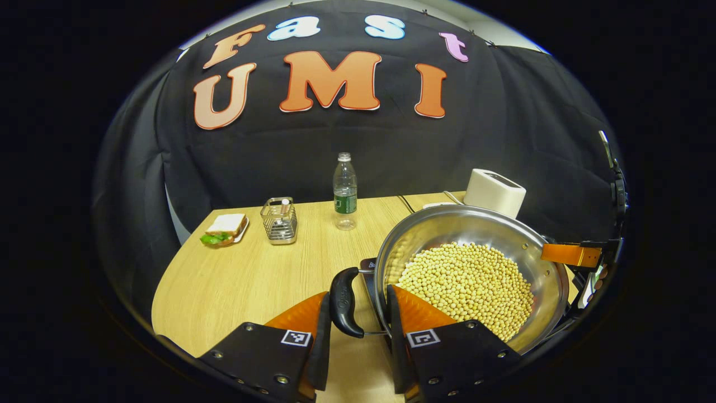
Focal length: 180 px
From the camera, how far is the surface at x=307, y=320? 0.091 m
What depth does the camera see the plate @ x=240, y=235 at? 0.428 m
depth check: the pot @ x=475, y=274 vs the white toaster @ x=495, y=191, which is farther the white toaster
